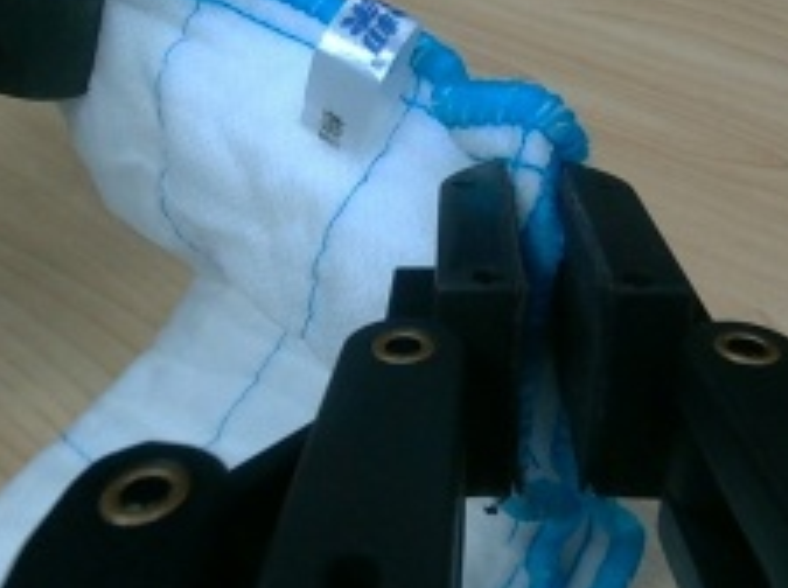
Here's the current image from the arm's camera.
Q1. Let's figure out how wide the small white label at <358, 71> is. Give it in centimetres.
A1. 1.2 cm.

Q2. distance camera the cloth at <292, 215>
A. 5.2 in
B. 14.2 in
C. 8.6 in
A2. A. 5.2 in

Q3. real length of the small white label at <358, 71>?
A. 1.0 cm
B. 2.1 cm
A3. B. 2.1 cm

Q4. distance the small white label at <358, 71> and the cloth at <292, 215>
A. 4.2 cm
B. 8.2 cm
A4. A. 4.2 cm

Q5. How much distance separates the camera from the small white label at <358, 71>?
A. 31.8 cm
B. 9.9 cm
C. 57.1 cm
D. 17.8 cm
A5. B. 9.9 cm

